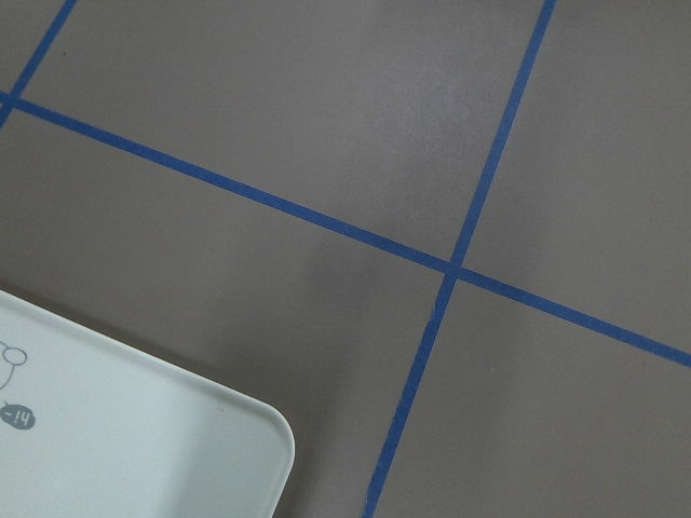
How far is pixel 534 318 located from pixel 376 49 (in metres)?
0.268

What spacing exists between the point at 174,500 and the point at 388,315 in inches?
8.17

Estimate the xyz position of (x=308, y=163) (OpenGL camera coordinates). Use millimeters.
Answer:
(-31, 79, -418)

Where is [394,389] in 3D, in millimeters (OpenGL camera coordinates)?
(37, -101, -382)

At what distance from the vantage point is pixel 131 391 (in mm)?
376

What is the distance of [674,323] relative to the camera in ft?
1.296

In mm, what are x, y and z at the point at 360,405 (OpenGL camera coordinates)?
(11, -113, -379)

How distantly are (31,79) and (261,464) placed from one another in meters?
0.378

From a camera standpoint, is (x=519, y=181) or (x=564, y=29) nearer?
(x=519, y=181)

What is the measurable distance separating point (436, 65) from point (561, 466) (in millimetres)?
343

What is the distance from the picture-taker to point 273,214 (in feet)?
1.342

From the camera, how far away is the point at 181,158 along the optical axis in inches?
16.45

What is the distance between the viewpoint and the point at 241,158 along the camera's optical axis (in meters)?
0.419

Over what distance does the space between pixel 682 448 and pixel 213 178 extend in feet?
1.391

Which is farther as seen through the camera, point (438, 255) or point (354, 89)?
point (354, 89)

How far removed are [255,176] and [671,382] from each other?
369 mm

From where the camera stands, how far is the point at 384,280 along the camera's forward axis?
1.309 feet

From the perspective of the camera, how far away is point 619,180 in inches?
16.48

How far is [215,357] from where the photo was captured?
38.5cm

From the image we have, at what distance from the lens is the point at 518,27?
0.447 meters

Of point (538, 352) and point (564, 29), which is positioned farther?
point (564, 29)
